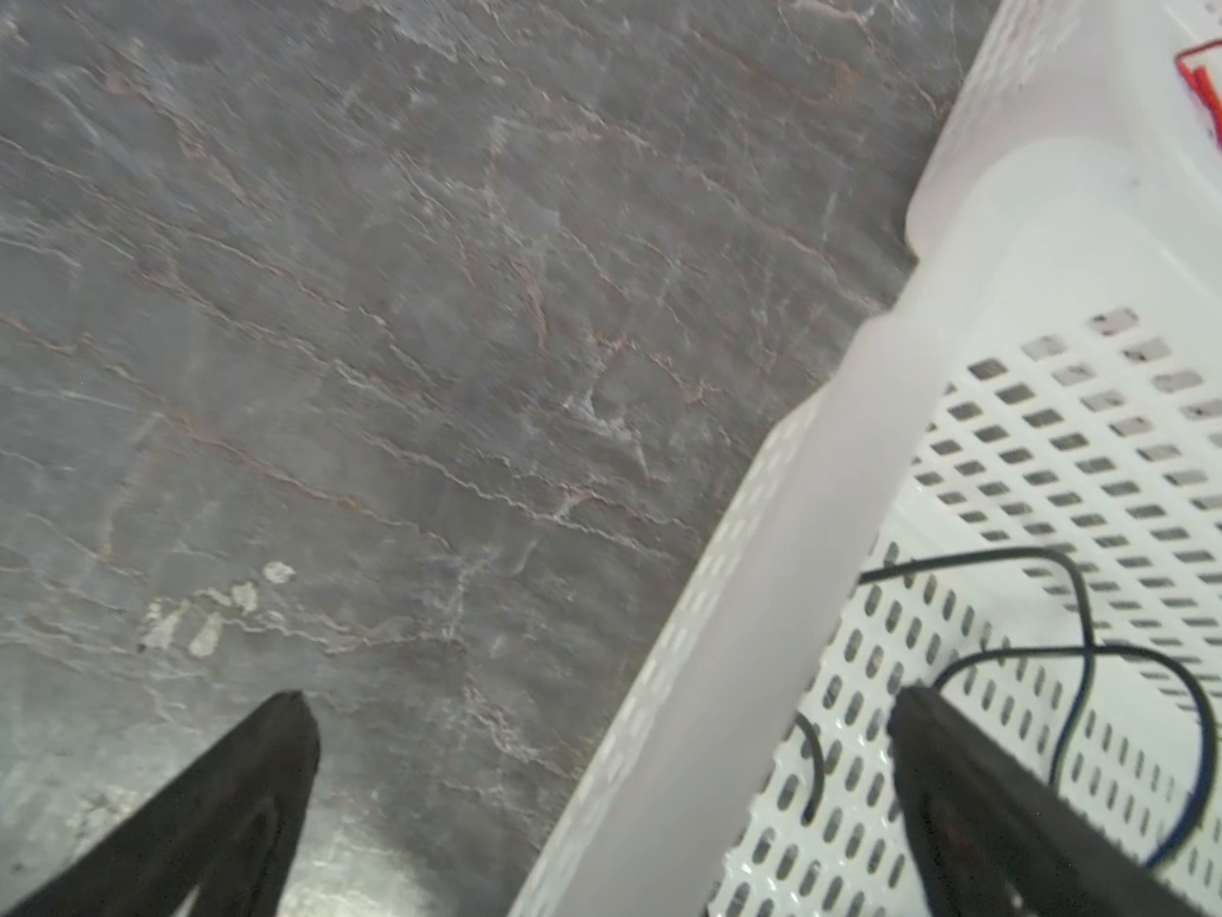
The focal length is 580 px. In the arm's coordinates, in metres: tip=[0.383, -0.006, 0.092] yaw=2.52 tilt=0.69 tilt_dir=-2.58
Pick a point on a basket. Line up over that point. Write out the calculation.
Basket: at (1123, 390)
Going straight down, the gripper lands at: (584, 732)
Error right in the picture ≈ 0.125 m
Error up in the picture ≈ 0.057 m
Picture right, in the arm's axes = (cos(yaw), sin(yaw)) = (cos(2.52), sin(2.52)) = (-0.813, 0.582)
Picture up, in the arm's axes = (-sin(yaw), cos(yaw)) = (-0.582, -0.813)
Move = error right · picture right + error up · picture up = 0.125 · (-0.813, 0.582) + 0.057 · (-0.582, -0.813) = (-0.135, 0.026) m
New position = tip + move = (0.383, -0.006) + (-0.135, 0.026) = (0.248, 0.020) m
Length of the move = √((-0.135)² + 0.026²) = 0.137 m
Lined up before moving (within 0.02 m)? 0.137 ≥ 0.02, so no
